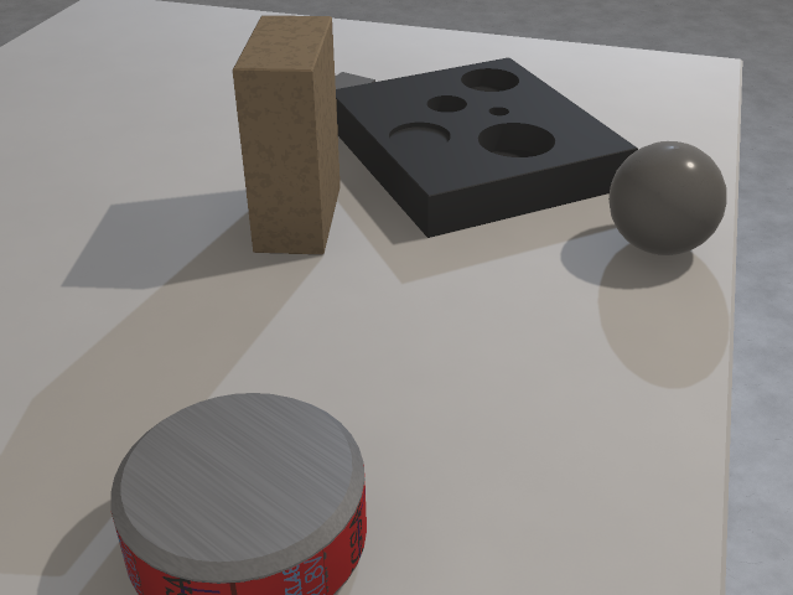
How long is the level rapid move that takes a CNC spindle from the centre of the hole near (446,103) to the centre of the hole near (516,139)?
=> 2.4 inches
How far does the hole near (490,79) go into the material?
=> 0.5 inches
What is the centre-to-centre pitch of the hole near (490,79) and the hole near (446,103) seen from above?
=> 1.8 inches
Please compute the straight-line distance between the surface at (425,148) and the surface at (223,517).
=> 11.4 inches
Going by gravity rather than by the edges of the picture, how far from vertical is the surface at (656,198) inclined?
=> 26 deg
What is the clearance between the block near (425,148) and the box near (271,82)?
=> 0.9 inches
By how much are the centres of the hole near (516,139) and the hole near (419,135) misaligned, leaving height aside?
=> 2.2 inches
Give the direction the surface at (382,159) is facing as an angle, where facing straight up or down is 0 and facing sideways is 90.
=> 89 deg
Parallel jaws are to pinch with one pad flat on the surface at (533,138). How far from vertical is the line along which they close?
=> 90 deg
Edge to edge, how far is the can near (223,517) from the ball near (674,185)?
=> 7.7 inches
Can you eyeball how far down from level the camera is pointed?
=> 36 deg
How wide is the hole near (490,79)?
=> 1.5 inches
